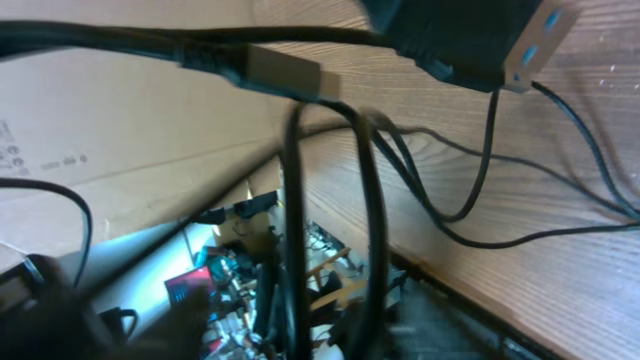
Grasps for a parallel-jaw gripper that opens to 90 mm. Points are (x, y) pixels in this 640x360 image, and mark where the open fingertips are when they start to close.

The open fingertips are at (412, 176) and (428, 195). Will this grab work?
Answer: No

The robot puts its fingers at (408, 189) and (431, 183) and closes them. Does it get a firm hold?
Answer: Yes

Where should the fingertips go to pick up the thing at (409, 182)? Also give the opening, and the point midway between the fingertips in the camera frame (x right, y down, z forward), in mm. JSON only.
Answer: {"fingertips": [[401, 183], [424, 165]], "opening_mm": 57, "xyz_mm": [130, -5, 442]}

